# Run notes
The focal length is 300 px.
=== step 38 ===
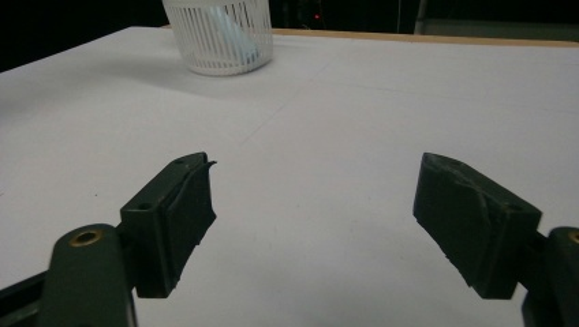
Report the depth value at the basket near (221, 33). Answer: 32.6 cm
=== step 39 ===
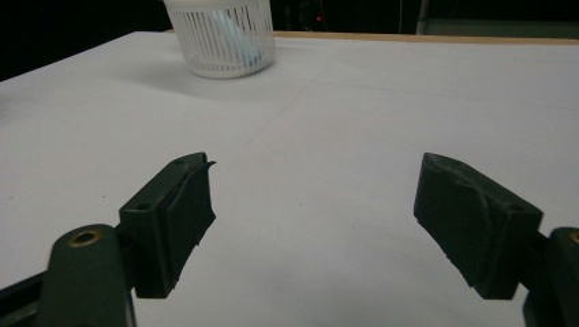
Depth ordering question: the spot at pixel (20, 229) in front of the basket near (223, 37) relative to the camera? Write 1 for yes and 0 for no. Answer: 1
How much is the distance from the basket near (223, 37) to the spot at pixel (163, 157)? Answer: 16.1 cm
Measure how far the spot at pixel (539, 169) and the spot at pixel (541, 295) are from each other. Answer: 16.9 cm
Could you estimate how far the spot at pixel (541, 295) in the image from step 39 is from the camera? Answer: 6.4 cm
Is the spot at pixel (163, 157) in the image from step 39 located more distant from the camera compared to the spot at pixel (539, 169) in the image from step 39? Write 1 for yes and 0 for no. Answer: 1
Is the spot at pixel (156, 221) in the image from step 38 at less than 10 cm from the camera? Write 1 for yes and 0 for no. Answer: 1
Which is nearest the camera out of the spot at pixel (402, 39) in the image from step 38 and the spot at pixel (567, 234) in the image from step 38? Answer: The spot at pixel (567, 234) in the image from step 38
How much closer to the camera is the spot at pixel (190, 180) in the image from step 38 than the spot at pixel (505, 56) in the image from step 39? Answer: 23.8 cm
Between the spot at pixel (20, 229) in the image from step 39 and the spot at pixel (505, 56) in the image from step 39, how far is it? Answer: 46.4 cm
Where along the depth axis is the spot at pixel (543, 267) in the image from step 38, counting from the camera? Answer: 6.3 cm
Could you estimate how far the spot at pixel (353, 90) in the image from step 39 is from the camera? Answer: 30.7 cm
